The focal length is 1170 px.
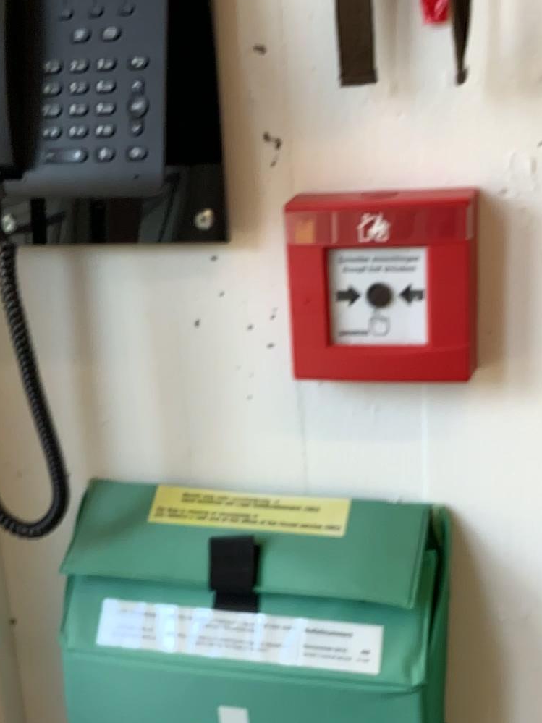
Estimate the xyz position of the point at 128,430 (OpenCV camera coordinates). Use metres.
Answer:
(-0.12, 0.06, 0.97)

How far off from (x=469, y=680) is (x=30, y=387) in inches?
17.1

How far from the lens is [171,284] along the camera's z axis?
0.93m

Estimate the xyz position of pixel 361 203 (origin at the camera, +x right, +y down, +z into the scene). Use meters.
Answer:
(0.06, -0.11, 0.84)

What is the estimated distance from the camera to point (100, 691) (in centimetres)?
93

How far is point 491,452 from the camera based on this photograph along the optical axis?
0.90 m

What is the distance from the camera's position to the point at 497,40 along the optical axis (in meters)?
0.81

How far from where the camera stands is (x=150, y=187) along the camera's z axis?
803mm

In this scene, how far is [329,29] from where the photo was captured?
0.84 m

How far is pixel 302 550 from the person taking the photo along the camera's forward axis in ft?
2.92

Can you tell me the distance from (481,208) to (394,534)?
0.82 feet

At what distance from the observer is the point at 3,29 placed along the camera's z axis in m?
0.81

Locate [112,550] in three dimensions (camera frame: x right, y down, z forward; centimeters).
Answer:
(-13, 15, 94)

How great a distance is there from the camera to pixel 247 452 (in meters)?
0.95
